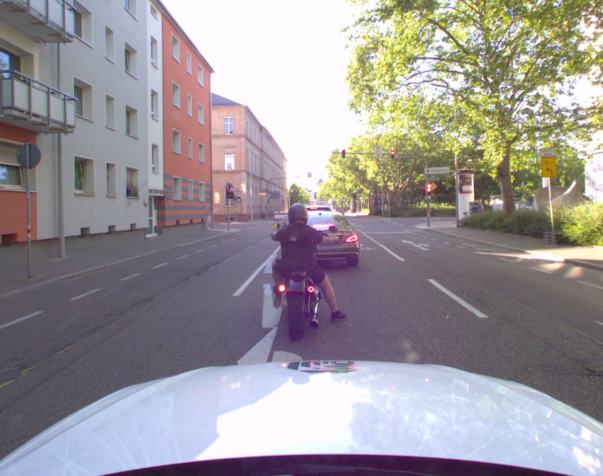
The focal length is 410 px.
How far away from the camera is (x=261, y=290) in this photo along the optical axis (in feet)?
25.6

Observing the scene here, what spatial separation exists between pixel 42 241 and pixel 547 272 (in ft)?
46.8

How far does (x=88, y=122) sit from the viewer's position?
1505cm

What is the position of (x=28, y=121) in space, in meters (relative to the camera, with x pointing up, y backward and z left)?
(2.98, -10.55, 6.97)

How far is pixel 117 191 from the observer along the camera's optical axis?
1728 cm

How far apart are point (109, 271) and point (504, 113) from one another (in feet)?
52.7

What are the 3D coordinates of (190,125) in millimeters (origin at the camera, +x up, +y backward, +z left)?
(7356, -26651, 7241)

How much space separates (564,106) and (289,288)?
21.2 m

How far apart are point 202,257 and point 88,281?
4432 millimetres

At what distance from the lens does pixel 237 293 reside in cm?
765

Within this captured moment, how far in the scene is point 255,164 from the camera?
2176 inches

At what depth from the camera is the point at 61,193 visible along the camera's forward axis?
43.7 ft

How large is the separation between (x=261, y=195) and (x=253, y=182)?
7.01 m

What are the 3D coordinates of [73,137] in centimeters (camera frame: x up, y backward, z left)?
(345, -1421, 785)

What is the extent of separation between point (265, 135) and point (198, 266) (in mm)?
55114

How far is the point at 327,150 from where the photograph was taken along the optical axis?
74.3m

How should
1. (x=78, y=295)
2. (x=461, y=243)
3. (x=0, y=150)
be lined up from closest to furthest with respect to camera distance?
(x=78, y=295)
(x=0, y=150)
(x=461, y=243)

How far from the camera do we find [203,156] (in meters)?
29.8

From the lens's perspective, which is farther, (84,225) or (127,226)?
(127,226)

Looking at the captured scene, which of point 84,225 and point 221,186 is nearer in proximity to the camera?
point 84,225

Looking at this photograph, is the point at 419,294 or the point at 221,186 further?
the point at 221,186

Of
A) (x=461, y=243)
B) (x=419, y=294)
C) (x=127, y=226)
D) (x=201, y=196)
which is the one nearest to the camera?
(x=419, y=294)

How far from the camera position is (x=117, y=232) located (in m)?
17.7
